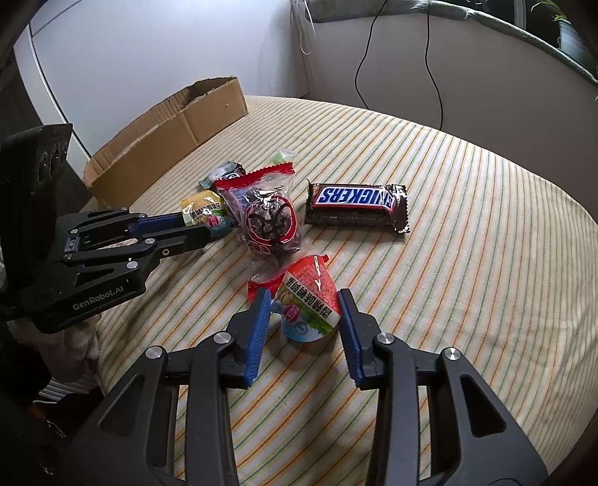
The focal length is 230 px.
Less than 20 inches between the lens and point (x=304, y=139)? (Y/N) Y
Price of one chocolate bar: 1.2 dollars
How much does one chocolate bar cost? One chocolate bar costs 1.2 dollars.
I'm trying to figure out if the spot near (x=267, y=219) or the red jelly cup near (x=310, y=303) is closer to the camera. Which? the red jelly cup
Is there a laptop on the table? No, there isn't.
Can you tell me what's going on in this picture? Black robot grippers are reaching over a striped cloth with several packaged snacks on it, and a cardboard box sits near the edge.
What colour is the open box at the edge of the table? The open box is brown.
